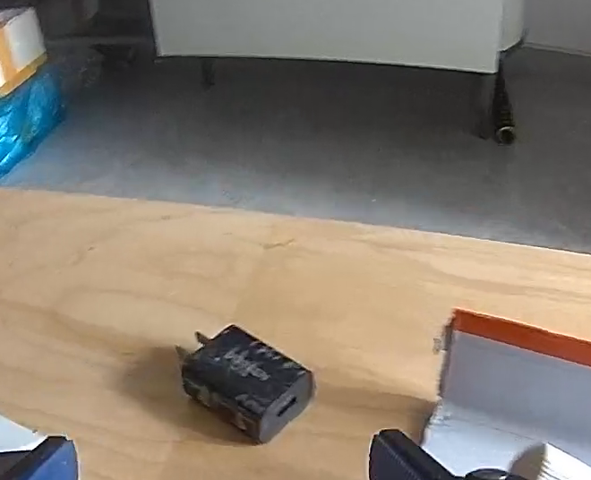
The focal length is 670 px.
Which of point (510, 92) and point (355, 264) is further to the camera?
point (510, 92)

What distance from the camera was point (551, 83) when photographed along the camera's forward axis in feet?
4.748

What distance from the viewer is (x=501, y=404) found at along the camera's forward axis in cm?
25.2

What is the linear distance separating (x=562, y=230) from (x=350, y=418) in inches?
34.12

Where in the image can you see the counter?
(128, 285)

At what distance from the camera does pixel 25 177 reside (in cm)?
120.4

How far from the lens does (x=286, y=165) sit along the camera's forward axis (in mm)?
1192

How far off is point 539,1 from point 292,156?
2.342ft

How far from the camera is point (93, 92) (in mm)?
1489

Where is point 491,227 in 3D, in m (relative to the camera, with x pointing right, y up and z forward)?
(0.311, 0.022, 1.030)

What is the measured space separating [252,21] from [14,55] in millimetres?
485

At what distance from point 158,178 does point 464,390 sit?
98.2 centimetres

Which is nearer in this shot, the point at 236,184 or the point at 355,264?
the point at 355,264

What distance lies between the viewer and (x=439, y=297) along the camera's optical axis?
323mm

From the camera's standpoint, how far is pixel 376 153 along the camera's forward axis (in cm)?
121.4

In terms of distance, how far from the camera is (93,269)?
352 mm

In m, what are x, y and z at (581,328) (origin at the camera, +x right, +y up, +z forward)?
(0.140, -0.040, 0.302)

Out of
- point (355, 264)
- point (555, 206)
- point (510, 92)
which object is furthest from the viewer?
point (510, 92)
